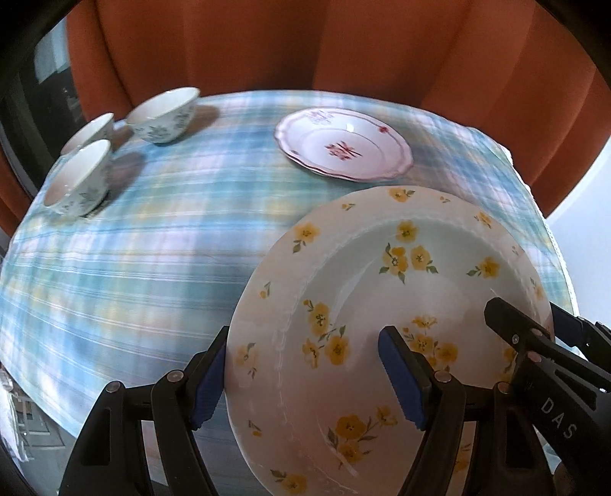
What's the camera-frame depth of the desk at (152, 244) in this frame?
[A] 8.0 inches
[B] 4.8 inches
A
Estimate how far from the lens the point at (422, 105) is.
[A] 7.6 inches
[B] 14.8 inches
B
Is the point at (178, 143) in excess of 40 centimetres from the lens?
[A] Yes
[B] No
B
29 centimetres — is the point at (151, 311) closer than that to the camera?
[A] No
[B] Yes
B
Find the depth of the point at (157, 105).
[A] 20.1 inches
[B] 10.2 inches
B
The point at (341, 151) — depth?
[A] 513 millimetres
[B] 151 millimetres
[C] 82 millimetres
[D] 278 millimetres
D
